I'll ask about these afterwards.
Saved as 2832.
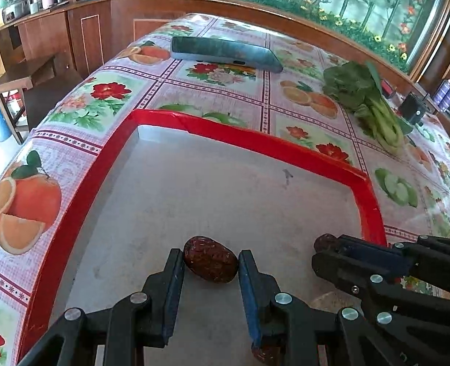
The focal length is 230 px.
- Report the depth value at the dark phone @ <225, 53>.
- 282 millimetres.
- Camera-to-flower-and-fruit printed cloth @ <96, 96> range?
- 186 millimetres.
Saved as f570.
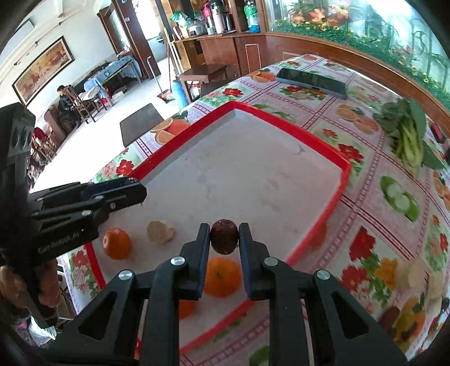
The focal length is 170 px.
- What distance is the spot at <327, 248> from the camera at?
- 141 millimetres.
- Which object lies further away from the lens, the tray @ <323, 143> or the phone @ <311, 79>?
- The phone.
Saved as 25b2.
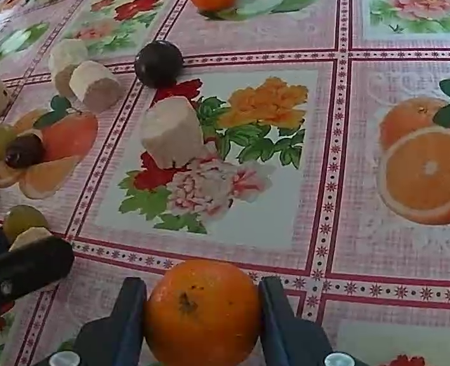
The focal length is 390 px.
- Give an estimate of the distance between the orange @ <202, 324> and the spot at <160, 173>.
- 103 millimetres.
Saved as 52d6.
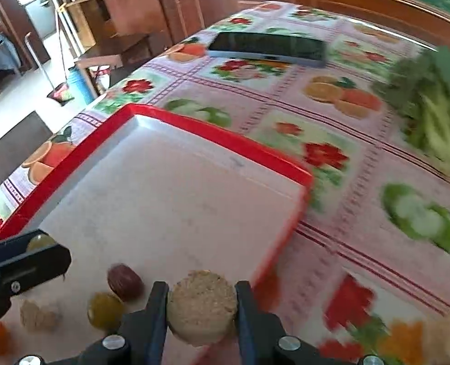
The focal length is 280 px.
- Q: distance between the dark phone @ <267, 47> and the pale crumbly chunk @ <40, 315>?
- 392 millimetres.
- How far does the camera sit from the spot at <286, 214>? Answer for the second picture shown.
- 167 millimetres.
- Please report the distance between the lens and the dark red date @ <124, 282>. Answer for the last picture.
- 164 millimetres.
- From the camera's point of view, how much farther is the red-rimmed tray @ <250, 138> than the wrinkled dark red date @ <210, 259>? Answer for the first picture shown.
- 51 millimetres.
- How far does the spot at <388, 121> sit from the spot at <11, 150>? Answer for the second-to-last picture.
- 210 millimetres.
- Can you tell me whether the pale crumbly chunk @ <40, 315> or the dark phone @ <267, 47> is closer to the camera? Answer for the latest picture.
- The pale crumbly chunk.
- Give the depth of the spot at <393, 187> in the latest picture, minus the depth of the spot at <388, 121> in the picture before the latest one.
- 45 millimetres.
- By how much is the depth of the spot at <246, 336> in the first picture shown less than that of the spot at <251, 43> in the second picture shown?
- 866 millimetres.
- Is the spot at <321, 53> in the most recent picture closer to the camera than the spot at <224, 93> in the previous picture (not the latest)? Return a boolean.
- False
